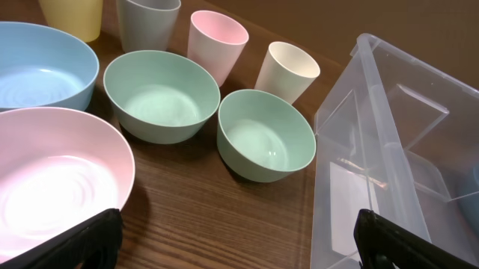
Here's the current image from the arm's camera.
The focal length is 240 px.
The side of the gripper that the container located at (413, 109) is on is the right.
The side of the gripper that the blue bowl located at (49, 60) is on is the left.
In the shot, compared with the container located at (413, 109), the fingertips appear lower.
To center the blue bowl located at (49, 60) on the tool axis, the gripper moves 21 cm left and 3 cm up.
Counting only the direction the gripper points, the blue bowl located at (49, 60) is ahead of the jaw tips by 21 cm.
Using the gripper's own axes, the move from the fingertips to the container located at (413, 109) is 27 cm right, 6 cm down and 28 cm forward.
